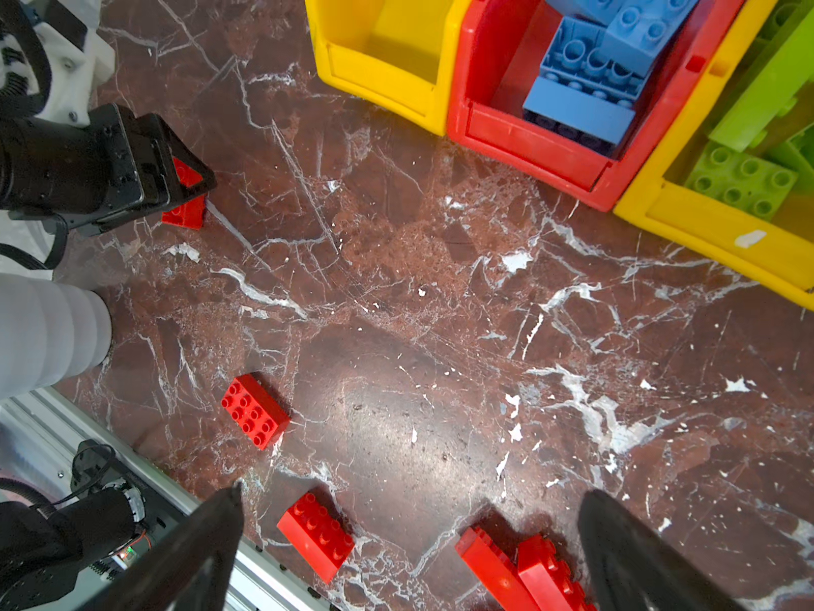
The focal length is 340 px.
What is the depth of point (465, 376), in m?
0.278
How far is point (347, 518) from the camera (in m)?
0.317
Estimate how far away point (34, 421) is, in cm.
47.2
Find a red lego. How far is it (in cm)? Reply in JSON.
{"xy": [314, 533], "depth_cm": 29.8}
